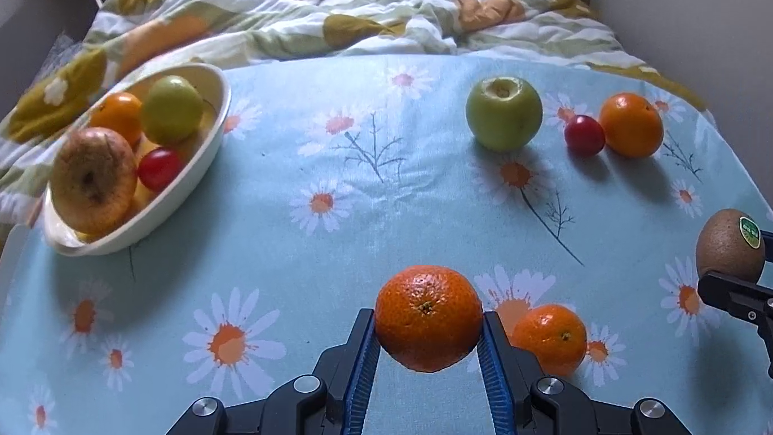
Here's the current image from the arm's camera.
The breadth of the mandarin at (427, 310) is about 3.4 cm.
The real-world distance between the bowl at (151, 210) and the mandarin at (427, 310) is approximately 17.2 cm.
